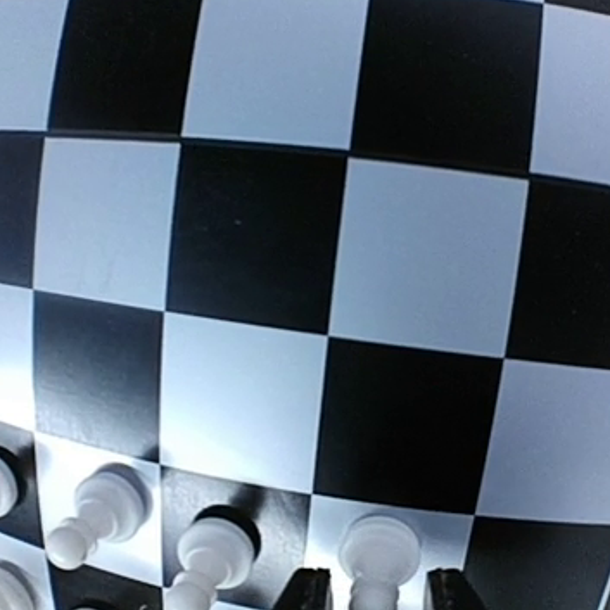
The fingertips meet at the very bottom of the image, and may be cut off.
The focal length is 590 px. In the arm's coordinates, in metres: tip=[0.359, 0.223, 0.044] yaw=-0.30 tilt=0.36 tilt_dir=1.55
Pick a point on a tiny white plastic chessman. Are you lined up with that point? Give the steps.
Tiny white plastic chessman: pixel (381, 548)
Spot straight below the gripper: (377, 598)
Offset right in the picture: about -0.001 m
Offset up in the picture: about 0.005 m
Picture right, in the arm's axes = (cos(yaw), sin(yaw)) = (cos(-0.30), sin(-0.30)) = (0.955, -0.296)
Picture up, in the arm's axes = (-sin(yaw), cos(yaw)) = (0.296, 0.955)
Move = offset right * picture right + offset up * picture up = -0.001 * (0.955, -0.296) + 0.005 * (0.296, 0.955) = (0.001, 0.005) m
Target = tip + move = (0.359, 0.223) + (0.001, 0.005) = (0.360, 0.228) m
Distance to move = sqrt(0.001^2 + 0.005^2) = 0.005 m
Lined up (within 0.02 m)? 0.005 < 0.02, so yes
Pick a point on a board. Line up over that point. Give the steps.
Board: pixel (315, 201)
Spot straight below the gripper: (377, 598)
Offset right in the picture: about -0.011 m
Offset up in the picture: about 0.068 m
Picture right, in the arm's axes = (cos(yaw), sin(yaw)) = (cos(-0.30), sin(-0.30)) = (0.955, -0.296)
Picture up, in the arm's axes = (-sin(yaw), cos(yaw)) = (0.296, 0.955)
Move = offset right * picture right + offset up * picture up = -0.011 * (0.955, -0.296) + 0.068 * (0.296, 0.955) = (0.010, 0.068) m
Target = tip + move = (0.359, 0.223) + (0.010, 0.068) = (0.369, 0.291) m
Distance to move = sqrt(0.010^2 + 0.068^2) = 0.069 m
Lined up before the move (within 0.02 m)? 0.069 >= 0.02, so no
